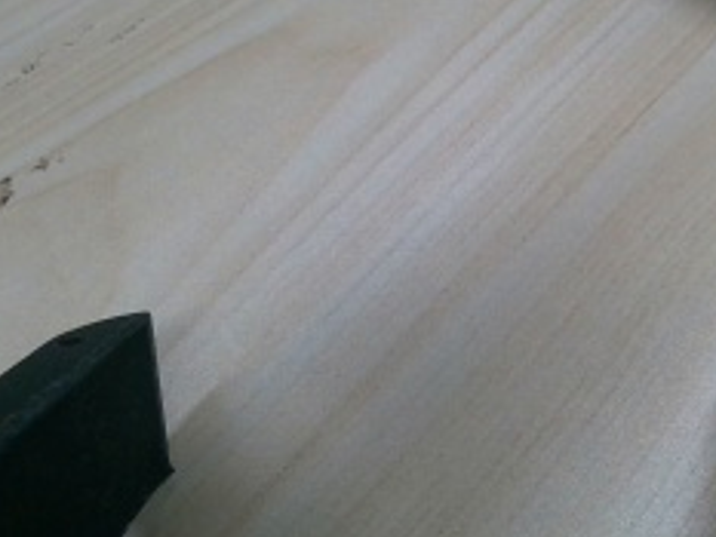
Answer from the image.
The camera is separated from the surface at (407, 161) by 0.12 meters.
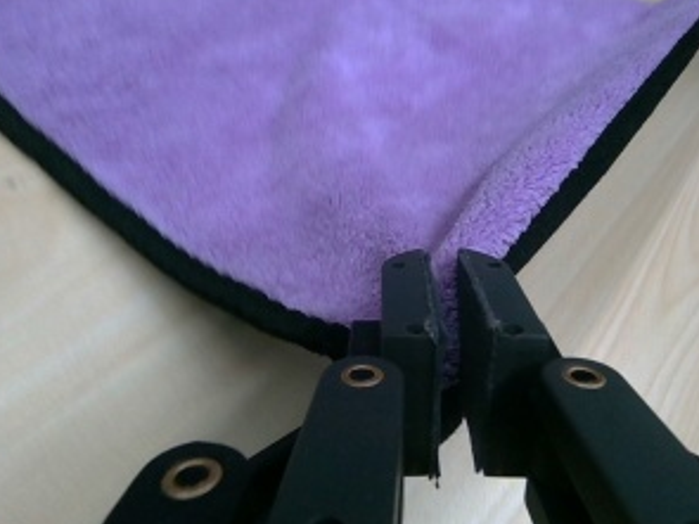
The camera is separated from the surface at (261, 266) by 0.17 meters.
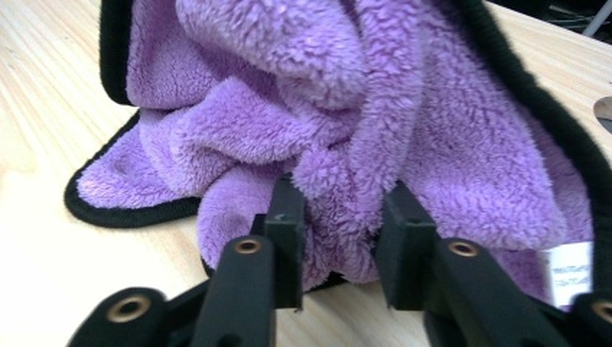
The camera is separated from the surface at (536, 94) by 0.08 meters.
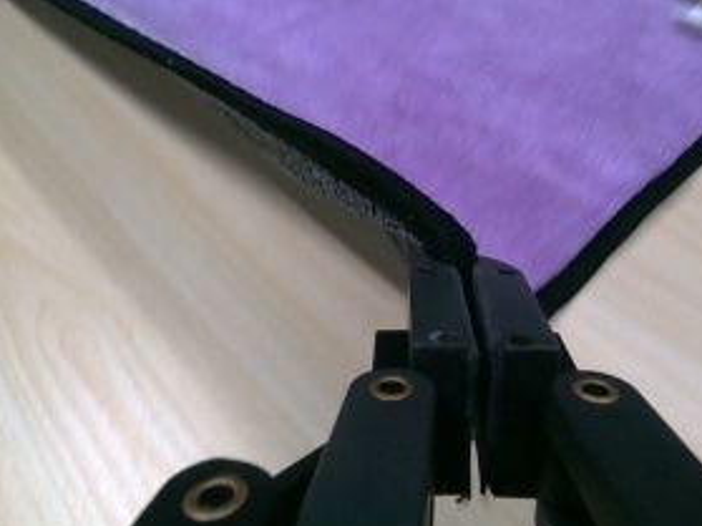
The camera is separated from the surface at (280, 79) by 0.26 meters.
